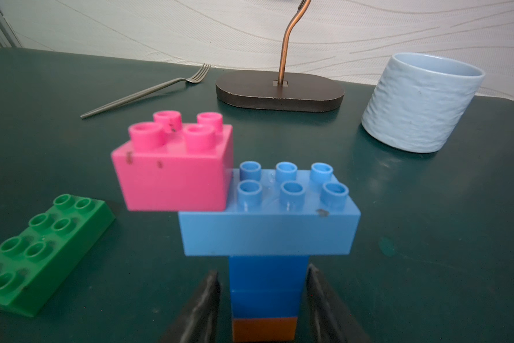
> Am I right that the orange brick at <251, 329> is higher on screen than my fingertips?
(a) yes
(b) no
(b)
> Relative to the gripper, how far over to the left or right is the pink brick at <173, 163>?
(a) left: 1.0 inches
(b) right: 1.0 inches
(a)
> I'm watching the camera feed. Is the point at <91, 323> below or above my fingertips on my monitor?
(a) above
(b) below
(b)
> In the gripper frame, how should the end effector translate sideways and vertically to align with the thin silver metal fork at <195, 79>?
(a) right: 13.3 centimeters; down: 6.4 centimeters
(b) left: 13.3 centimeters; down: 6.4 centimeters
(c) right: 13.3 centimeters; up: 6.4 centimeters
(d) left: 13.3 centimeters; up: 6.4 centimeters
(d)
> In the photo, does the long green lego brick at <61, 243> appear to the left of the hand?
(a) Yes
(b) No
(a)
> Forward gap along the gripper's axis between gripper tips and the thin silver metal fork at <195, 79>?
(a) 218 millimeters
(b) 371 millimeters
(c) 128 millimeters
(b)
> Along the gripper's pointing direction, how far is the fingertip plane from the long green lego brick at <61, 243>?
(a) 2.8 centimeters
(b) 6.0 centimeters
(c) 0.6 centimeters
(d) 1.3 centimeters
(a)
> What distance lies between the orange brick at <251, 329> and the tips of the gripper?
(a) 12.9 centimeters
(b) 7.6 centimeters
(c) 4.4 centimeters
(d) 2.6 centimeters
(d)
